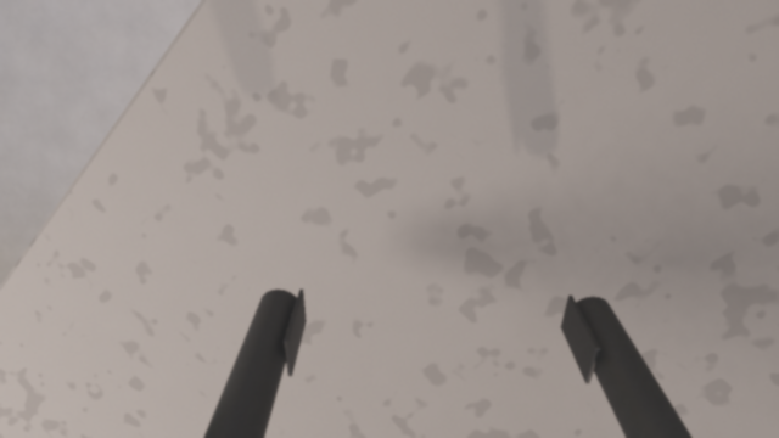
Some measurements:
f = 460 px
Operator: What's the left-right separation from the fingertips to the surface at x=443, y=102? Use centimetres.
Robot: From here, 0.3 centimetres right.
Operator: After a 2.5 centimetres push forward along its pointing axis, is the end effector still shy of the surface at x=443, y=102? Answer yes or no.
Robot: yes
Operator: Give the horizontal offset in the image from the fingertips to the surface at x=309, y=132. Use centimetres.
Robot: Roughly 3.3 centimetres left.
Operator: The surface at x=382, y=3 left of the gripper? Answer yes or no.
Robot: yes
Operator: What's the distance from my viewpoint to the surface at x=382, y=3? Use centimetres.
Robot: It's roughly 11.4 centimetres from the lens.
